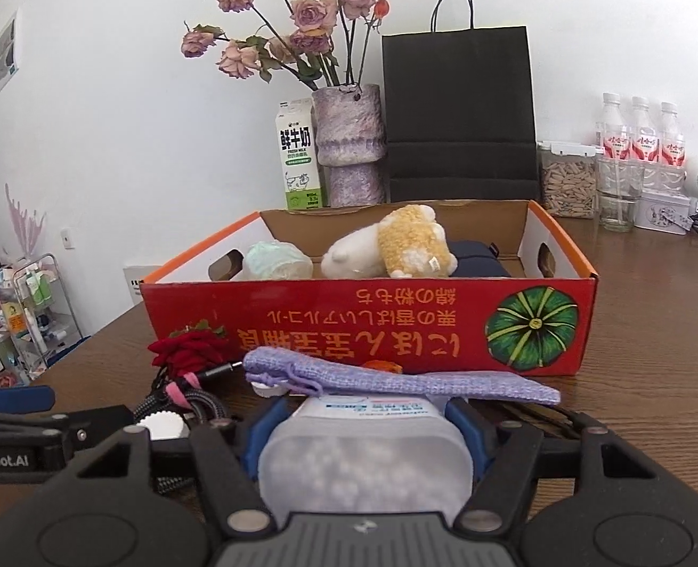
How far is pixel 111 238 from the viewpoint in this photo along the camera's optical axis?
120.6 cm

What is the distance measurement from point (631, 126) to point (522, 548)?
76.3cm

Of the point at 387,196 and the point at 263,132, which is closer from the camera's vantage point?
the point at 387,196

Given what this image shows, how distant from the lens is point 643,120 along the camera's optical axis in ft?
1.713

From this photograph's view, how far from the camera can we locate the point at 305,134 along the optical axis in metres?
0.727

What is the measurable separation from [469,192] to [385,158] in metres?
0.175

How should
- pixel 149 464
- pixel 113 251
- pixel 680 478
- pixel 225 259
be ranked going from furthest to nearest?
pixel 113 251, pixel 225 259, pixel 680 478, pixel 149 464

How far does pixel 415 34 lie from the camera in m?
0.579

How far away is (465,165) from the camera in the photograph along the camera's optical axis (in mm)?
623

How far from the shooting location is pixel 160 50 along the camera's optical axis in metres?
0.864

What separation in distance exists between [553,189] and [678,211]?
22.7cm

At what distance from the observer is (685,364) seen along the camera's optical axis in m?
0.212

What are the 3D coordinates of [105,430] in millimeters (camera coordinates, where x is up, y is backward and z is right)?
(-66, -152, -116)

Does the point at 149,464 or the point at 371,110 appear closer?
the point at 149,464

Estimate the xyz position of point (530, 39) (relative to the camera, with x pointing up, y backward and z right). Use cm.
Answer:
(46.4, -58.0, 32.8)

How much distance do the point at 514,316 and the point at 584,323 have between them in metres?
0.047

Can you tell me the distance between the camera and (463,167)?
0.624m

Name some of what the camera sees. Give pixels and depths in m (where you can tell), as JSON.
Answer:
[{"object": "translucent wet-wipe pack", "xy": [366, 464], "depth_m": 0.090}, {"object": "red cardboard box", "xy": [366, 326], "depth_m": 0.248}, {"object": "purple knitted pouch", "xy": [398, 382]}]
